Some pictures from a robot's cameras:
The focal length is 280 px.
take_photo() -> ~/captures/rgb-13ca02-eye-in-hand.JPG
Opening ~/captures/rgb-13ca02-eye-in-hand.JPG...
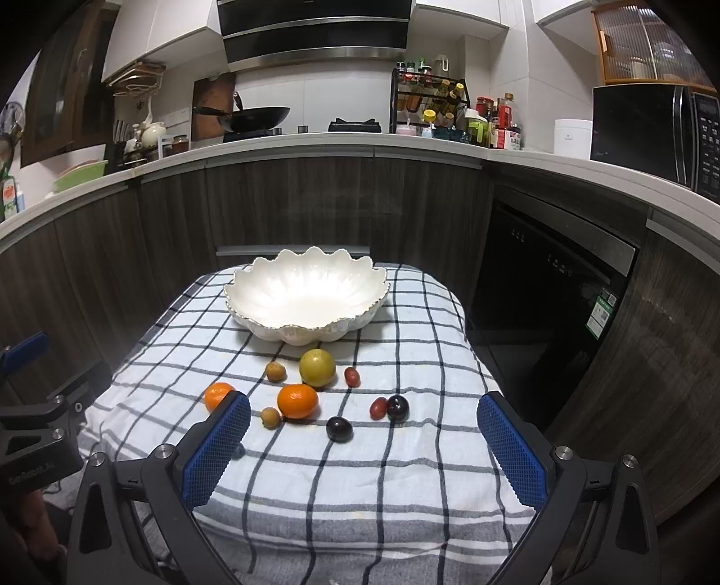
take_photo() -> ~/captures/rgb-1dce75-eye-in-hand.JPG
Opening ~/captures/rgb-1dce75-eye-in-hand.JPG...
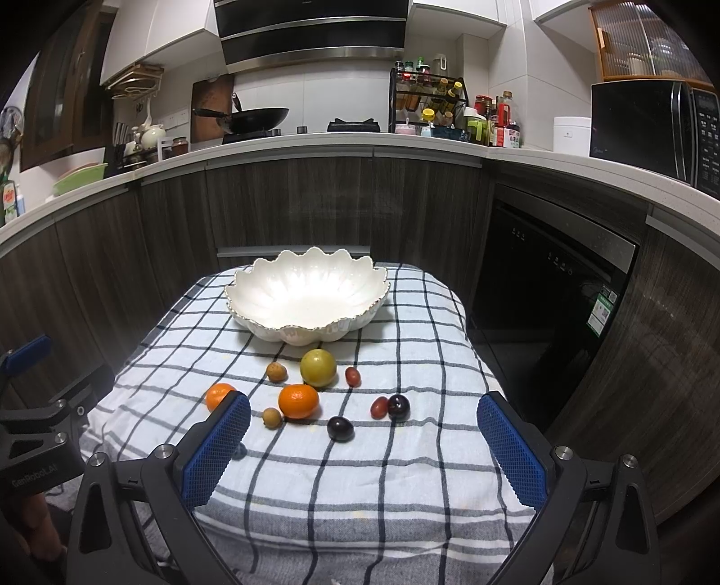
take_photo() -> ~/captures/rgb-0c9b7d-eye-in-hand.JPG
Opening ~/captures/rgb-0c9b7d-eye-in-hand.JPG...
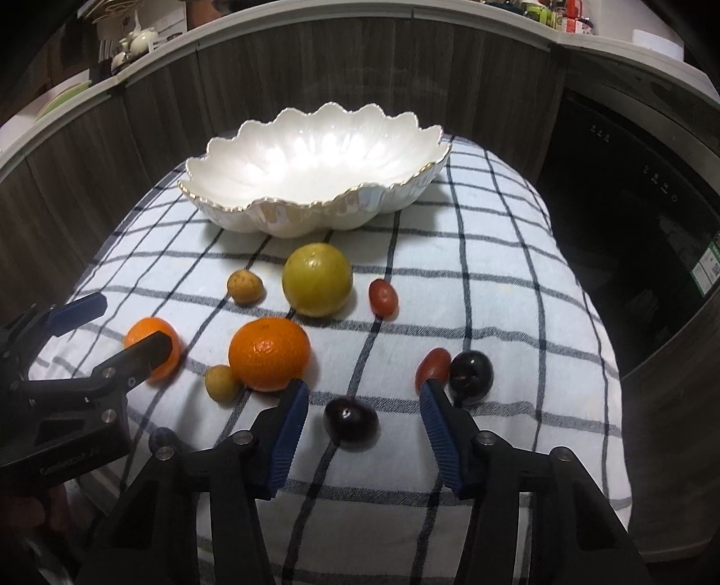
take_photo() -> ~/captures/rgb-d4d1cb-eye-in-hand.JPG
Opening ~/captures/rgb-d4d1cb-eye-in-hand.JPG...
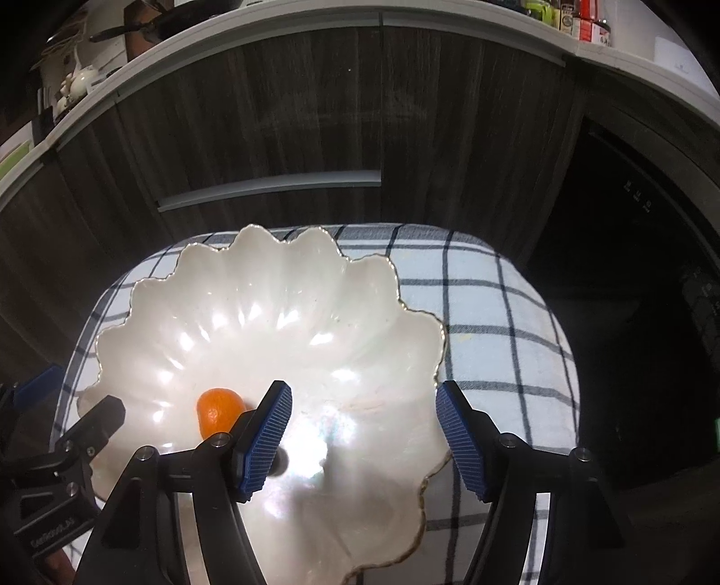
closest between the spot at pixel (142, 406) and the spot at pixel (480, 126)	The spot at pixel (142, 406)
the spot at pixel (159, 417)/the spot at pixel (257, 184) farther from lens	The spot at pixel (257, 184)
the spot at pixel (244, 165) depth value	50 cm
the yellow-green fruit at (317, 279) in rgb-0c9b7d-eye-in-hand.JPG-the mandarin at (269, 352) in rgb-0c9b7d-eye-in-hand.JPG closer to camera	The mandarin
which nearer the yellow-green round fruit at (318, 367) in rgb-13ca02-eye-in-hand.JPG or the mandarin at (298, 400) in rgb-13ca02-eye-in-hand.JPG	The mandarin
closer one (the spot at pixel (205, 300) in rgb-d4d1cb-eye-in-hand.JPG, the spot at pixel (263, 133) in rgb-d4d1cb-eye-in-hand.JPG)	The spot at pixel (205, 300) in rgb-d4d1cb-eye-in-hand.JPG
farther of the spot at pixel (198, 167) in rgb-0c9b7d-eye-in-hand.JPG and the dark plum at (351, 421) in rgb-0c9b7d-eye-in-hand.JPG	The spot at pixel (198, 167) in rgb-0c9b7d-eye-in-hand.JPG
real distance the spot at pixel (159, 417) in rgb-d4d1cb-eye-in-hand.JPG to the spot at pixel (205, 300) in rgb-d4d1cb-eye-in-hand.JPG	12 cm
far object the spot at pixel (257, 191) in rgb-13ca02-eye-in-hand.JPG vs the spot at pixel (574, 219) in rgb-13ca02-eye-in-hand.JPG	The spot at pixel (257, 191) in rgb-13ca02-eye-in-hand.JPG
